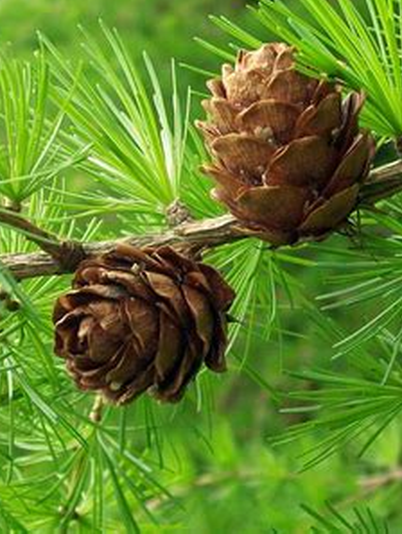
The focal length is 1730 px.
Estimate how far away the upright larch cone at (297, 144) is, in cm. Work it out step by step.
Opposite edges: (278, 42), (278, 246)
Actual size: about 3.0 cm
Size in the image = 246 - 42 = 204 px
Depth = focal length * actual size / size in the image = 1730 * 3.0 / 204 = 25.4 cm
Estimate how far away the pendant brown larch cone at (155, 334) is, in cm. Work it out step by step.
Opposite edges: (51, 320), (230, 320)
Actual size: about 2.6 cm
Size in the image = 230 - 51 = 179 px
Depth = focal length * actual size / size in the image = 1730 * 2.6 / 179 = 25.1 cm
